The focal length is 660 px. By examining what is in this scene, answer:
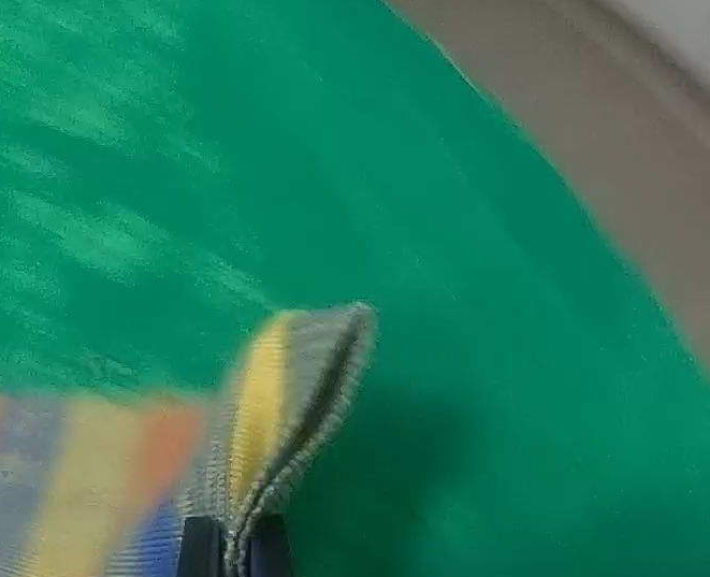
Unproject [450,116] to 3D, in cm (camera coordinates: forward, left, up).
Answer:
(27.7, -4.3, 7.4)

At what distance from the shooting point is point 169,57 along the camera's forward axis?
0.326 m

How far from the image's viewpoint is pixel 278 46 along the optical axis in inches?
12.48

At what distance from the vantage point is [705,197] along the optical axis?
1003 mm

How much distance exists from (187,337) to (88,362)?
1.51 inches

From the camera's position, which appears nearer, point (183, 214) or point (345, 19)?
point (183, 214)

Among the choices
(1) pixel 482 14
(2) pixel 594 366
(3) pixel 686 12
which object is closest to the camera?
(2) pixel 594 366

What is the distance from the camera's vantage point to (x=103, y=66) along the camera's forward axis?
33.3 centimetres

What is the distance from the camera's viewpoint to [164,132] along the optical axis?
287 mm

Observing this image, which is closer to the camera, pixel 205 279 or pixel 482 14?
pixel 205 279

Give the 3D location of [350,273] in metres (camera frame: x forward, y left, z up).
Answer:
(0.229, 0.001, 0.005)

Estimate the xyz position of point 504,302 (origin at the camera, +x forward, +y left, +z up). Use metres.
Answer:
(0.217, -0.050, -0.004)

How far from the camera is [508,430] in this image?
19.0cm

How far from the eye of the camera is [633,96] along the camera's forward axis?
3.725 ft

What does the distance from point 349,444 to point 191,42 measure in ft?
0.792

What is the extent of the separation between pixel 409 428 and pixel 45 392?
0.128m

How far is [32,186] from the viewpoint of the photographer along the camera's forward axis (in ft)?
0.926

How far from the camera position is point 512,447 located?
187 mm

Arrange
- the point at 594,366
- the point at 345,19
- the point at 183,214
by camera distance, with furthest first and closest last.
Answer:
the point at 345,19 > the point at 183,214 > the point at 594,366

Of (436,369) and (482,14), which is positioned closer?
(436,369)

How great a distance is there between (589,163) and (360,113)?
88.5cm

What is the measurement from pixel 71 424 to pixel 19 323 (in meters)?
0.056

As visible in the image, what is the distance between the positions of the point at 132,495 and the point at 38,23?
0.356 meters
